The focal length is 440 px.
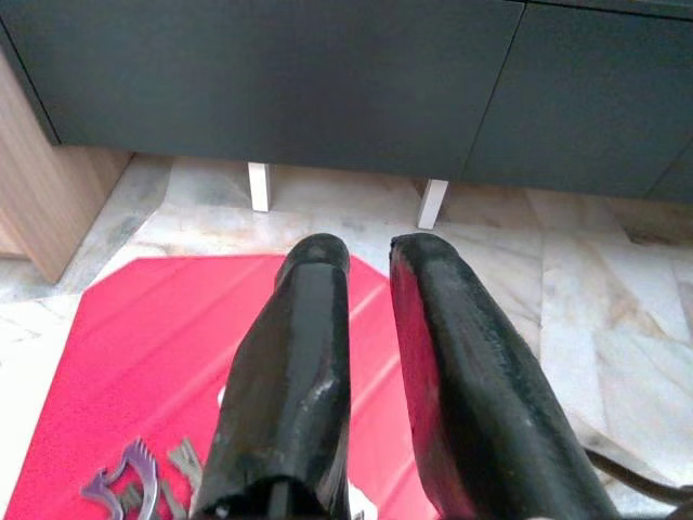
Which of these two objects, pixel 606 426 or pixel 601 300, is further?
pixel 601 300

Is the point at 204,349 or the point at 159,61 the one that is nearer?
the point at 204,349

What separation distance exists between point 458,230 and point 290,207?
0.410 metres

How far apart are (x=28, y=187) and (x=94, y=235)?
0.207 metres

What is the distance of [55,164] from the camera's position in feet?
2.724

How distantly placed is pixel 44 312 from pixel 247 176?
53.4 cm

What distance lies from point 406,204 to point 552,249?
36.5 centimetres

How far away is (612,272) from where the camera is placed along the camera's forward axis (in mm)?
1012

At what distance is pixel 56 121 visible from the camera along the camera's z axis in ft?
2.537

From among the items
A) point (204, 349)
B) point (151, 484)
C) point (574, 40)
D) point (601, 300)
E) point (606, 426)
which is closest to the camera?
point (151, 484)

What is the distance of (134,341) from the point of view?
331 millimetres

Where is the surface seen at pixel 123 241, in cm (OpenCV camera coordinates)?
(-48.2, -3.2, 95.7)

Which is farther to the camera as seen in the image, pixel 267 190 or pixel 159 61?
pixel 267 190

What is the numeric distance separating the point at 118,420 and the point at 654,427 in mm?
881

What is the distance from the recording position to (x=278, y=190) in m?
1.103

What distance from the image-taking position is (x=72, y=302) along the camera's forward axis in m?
0.848

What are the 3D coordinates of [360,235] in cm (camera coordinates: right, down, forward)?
(3.4, -4.7, 103.2)

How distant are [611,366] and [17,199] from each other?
1.125 metres

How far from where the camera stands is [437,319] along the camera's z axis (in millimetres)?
65

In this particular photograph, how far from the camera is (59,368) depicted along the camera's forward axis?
0.312m

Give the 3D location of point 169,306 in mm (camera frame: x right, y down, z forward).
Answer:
(-141, 40, 353)

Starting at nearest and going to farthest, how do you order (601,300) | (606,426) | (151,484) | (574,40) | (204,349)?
(151,484)
(204,349)
(574,40)
(606,426)
(601,300)

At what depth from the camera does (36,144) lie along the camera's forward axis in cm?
77.7
